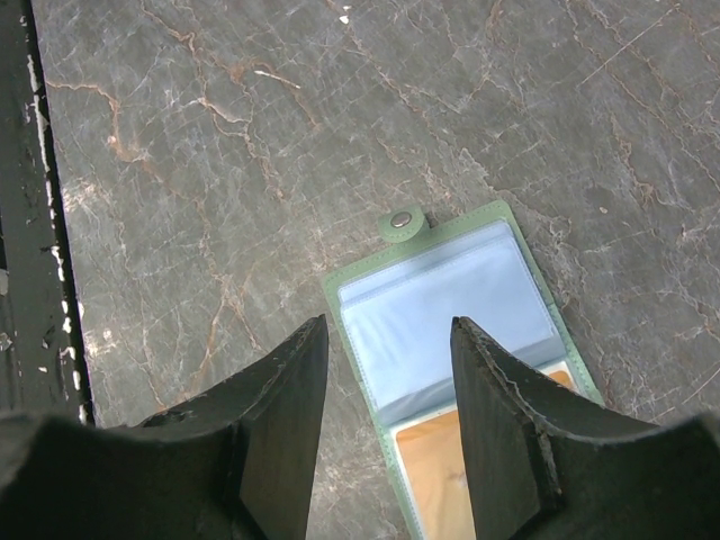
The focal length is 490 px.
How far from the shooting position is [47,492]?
3.5cm

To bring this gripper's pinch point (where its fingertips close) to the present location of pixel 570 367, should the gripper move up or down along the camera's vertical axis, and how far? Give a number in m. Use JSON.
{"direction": "down", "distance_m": 0.028}

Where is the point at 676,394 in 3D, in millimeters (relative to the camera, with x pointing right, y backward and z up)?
(143, -208, -56)

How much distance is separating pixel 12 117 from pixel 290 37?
20.4 cm

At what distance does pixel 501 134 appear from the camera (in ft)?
0.825

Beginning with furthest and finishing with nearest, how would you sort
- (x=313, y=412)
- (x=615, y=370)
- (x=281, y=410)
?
(x=615, y=370)
(x=313, y=412)
(x=281, y=410)

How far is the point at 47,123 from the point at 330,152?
205 millimetres

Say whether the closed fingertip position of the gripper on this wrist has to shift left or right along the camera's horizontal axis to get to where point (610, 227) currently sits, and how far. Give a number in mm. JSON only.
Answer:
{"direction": "right", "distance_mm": 113}

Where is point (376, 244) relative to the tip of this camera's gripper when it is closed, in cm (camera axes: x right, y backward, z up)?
(0.0, -11.1, 3.1)

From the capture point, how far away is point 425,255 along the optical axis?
0.242m

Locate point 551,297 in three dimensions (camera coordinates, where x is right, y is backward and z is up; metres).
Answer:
(0.092, -0.226, -0.013)

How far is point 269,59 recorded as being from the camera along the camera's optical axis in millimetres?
300

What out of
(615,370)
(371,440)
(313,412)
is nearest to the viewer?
(313,412)

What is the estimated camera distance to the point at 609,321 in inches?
8.70

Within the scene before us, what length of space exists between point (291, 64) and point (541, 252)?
0.183 metres

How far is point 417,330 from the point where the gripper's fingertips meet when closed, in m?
0.089

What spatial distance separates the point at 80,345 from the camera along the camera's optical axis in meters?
0.300

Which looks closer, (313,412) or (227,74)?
(313,412)

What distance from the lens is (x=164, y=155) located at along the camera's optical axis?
0.308m

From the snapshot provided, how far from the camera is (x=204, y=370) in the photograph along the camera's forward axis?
0.274 m

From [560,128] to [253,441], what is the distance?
0.232m

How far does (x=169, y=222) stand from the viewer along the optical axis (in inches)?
11.73

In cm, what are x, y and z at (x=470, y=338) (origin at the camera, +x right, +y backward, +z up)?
(2.8, -11.9, -1.7)

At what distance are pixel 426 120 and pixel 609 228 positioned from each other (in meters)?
0.111

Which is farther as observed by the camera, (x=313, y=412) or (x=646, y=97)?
(x=646, y=97)

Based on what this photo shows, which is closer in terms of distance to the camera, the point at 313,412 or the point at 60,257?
the point at 313,412

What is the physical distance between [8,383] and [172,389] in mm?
112
